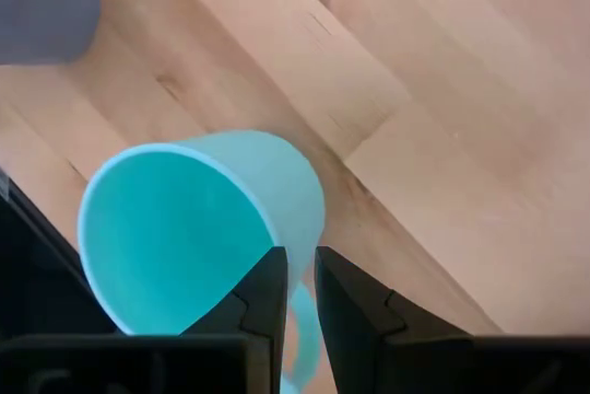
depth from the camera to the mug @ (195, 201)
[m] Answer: roughly 0.188 metres
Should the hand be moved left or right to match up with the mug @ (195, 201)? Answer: left
